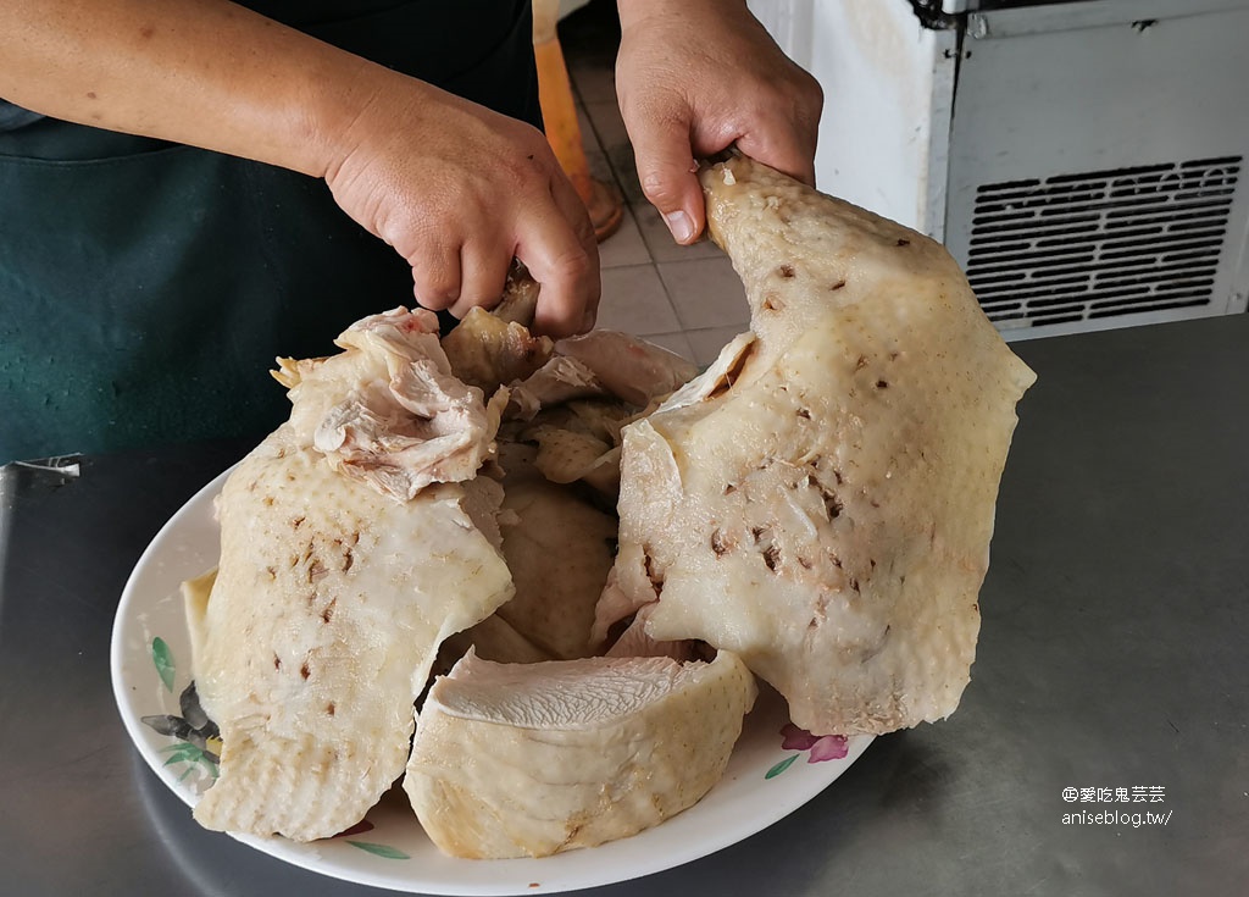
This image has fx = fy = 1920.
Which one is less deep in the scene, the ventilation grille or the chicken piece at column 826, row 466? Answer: The chicken piece
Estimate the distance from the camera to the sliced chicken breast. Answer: About 686 mm
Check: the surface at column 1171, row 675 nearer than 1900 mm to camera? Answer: Yep
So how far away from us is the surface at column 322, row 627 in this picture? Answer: About 721 mm
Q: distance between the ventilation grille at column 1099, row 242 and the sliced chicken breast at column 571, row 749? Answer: About 857 mm
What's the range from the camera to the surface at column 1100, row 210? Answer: About 1399 mm
